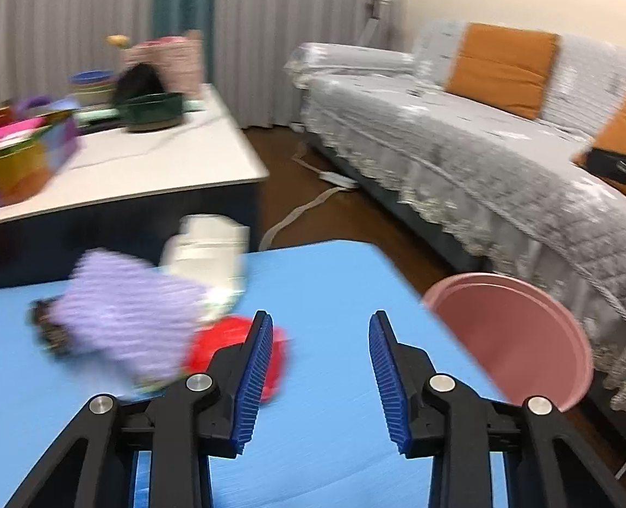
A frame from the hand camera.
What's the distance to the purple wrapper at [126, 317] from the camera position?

Roughly 0.241 m from the viewpoint.

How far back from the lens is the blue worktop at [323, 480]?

Somewhere near 0.197 m.

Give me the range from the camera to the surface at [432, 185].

The surface at [432, 185] sits about 0.838 m away.

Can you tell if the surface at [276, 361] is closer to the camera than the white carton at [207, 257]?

yes

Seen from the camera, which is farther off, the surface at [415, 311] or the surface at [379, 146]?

That would be the surface at [379, 146].

